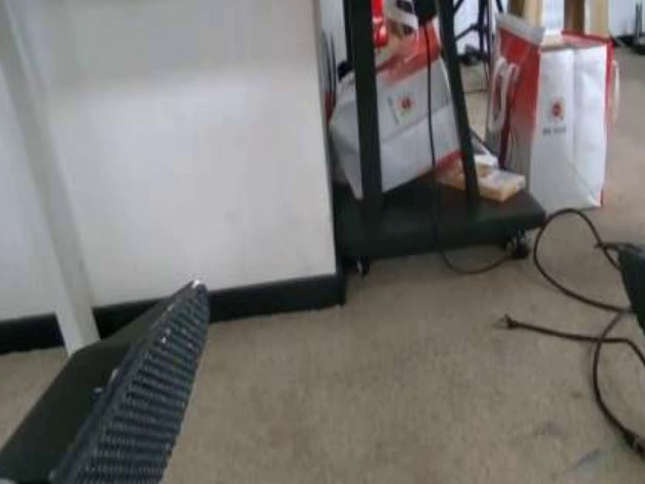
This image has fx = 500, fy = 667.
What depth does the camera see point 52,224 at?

Depth: 80.2 centimetres.

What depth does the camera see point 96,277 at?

Depth: 90.8 centimetres.

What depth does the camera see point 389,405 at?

Depth: 70.1 centimetres.

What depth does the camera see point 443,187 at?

Depth: 107.7 centimetres.

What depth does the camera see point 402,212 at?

Depth: 102.6 centimetres.

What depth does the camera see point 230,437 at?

Depth: 70.3 centimetres.

